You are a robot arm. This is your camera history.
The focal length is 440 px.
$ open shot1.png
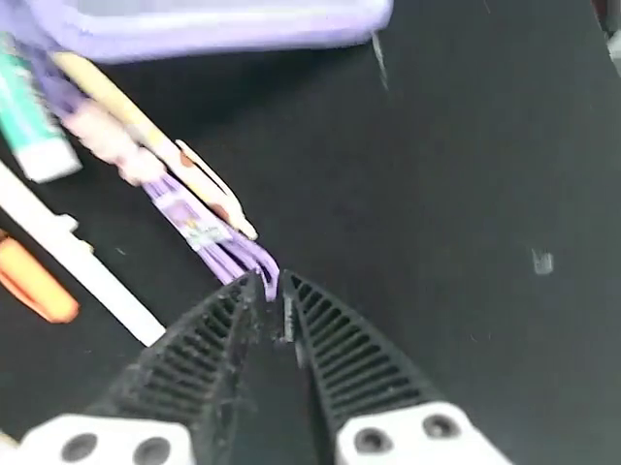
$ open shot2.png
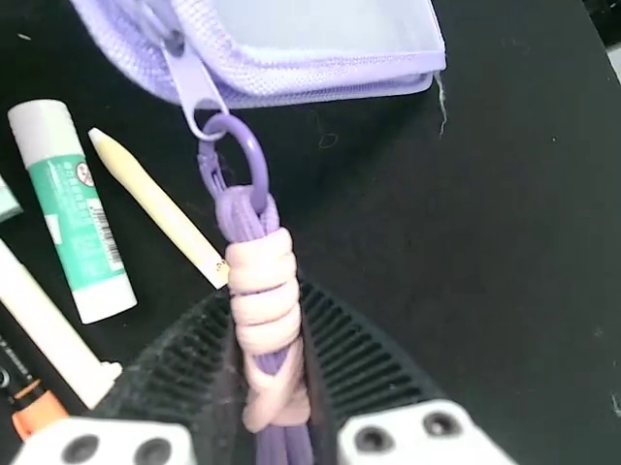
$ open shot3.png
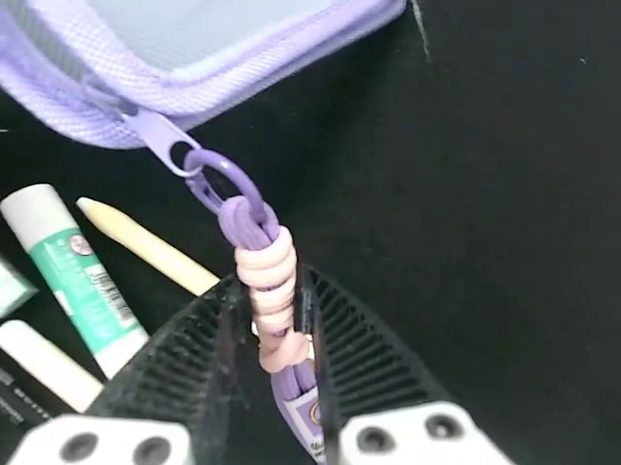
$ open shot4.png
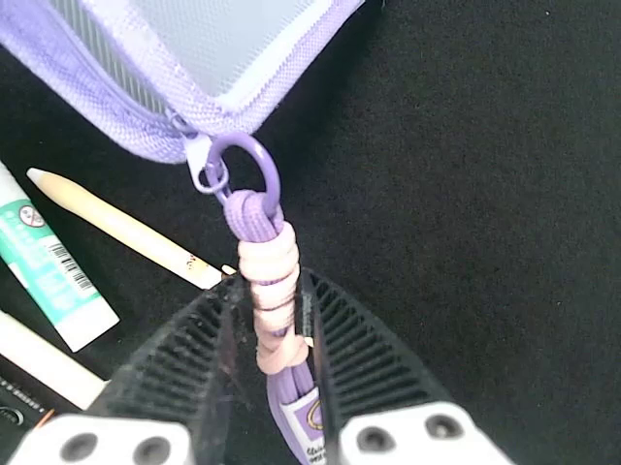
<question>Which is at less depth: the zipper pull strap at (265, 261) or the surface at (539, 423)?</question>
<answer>The zipper pull strap at (265, 261).</answer>
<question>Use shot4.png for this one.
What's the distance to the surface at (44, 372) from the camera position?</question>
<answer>7 inches.</answer>
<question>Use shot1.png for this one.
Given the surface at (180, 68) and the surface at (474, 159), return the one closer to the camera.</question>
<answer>The surface at (180, 68).</answer>
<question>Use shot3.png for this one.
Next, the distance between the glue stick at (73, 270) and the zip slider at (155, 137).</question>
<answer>3 inches.</answer>
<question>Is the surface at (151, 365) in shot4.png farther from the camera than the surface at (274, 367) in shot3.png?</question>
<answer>No.</answer>
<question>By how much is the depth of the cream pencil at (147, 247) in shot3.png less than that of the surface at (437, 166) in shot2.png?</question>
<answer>3 inches.</answer>
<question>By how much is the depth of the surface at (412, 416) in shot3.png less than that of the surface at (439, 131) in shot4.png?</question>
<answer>6 inches.</answer>
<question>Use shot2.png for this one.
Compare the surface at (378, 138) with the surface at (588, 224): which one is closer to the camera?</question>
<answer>The surface at (378, 138).</answer>
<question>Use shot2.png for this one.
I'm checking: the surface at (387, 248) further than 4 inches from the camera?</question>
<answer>Yes.</answer>
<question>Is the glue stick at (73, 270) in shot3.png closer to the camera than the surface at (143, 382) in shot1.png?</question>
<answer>No.</answer>
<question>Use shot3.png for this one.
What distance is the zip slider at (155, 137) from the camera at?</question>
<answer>5 inches.</answer>
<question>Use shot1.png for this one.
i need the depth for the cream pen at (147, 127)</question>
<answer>8 inches.</answer>
